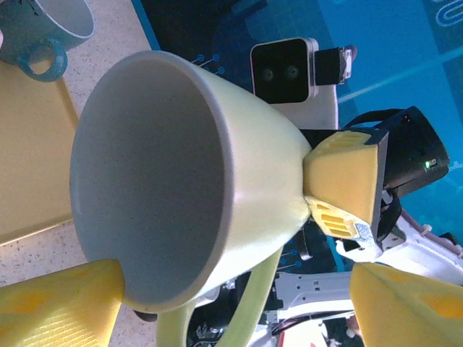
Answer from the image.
[INFO] vertical TCP jog to the green handle in wrist frame: Down 1.6 cm.
[INFO] the yellow tray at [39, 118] fingertip range: 36.1 cm.
[INFO] end effector tip to the cream mug at [187, 194] distance: 5.2 cm.
